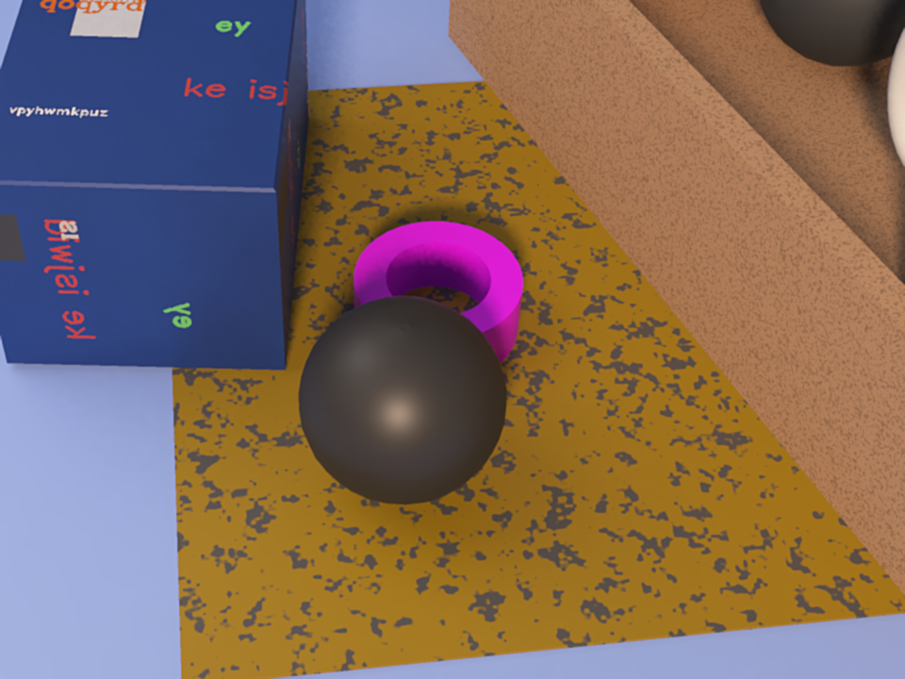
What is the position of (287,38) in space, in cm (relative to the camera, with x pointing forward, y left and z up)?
(46.6, 4.9, 8.9)

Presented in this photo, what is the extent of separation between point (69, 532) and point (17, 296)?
70mm

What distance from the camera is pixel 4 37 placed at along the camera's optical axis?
58.1 centimetres

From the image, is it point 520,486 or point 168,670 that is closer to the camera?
point 168,670

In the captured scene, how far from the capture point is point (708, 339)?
0.480 m

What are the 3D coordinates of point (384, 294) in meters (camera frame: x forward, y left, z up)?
(0.468, 0.020, 0.013)

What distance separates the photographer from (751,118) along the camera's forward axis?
0.560 m

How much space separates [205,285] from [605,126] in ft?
0.463

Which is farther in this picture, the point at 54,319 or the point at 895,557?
the point at 54,319

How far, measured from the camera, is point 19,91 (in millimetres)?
443

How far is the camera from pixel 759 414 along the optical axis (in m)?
0.466

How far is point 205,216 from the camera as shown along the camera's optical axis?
0.425 meters

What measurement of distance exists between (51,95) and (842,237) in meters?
0.222

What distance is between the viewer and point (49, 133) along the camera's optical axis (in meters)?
0.431

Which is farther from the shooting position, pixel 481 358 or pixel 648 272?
pixel 648 272

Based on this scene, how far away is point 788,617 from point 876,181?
0.608 ft

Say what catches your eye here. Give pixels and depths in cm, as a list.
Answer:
- ball [403,400]: 39.9 cm

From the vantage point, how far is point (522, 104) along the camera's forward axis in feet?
1.805
